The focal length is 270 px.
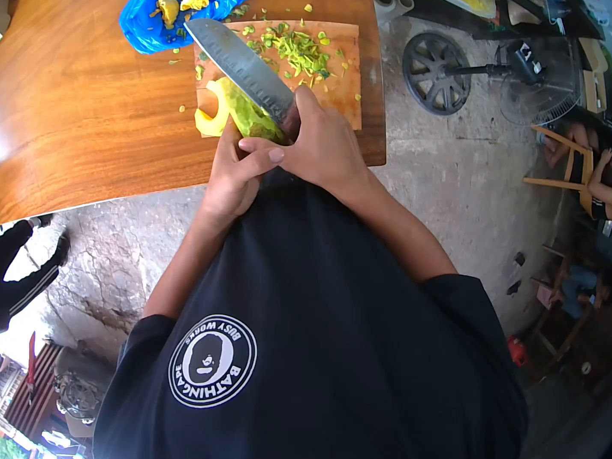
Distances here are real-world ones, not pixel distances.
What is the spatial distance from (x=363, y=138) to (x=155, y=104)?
1.637 feet

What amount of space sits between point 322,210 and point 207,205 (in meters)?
0.13

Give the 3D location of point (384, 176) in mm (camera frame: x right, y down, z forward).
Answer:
(456, -299, 1459)

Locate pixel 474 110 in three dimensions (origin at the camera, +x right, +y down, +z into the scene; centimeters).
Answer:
(118.3, -77.8, 140.3)

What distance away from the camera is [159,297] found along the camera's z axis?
0.31 meters

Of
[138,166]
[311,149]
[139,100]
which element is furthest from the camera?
[138,166]

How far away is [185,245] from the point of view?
1.000 ft

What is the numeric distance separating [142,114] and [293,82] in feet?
1.15

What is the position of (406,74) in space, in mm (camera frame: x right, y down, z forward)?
(598, -857, 1225)

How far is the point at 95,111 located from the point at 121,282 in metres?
1.57

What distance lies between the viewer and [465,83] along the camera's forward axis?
4.245 feet

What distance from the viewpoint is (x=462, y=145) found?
1.49m

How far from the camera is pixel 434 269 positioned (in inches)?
12.48

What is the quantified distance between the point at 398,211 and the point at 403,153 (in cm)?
127.2

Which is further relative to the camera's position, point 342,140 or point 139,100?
point 139,100

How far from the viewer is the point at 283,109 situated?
10.94 inches

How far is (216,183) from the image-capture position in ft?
0.88

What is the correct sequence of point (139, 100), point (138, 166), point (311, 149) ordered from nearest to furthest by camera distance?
point (311, 149)
point (139, 100)
point (138, 166)

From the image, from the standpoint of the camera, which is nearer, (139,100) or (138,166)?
(139,100)

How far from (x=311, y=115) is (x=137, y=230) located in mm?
1581

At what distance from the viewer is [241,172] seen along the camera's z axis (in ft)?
0.82

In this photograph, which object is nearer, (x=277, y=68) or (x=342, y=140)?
(x=342, y=140)

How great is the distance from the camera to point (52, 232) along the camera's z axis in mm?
1296
